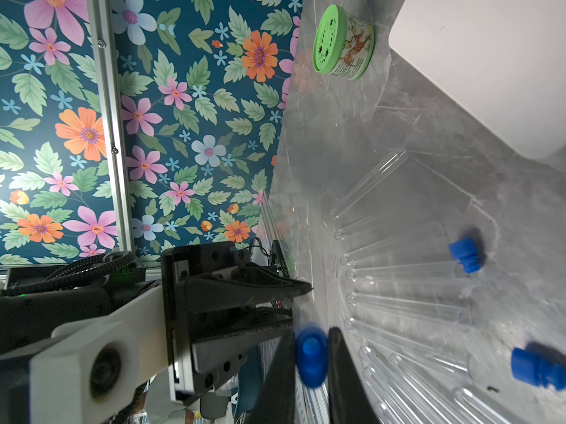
### how far away is pixel 430,218 from the camera in this shot
A rough figure will do.
about 190 millimeters

### Which is more close to camera, pixel 346,222 or pixel 91,91?
pixel 346,222

### Nearer to camera: pixel 387,216, or pixel 358,108?
pixel 387,216

### What's the depth to pixel 286,406? A rough figure will do.
about 68 millimeters

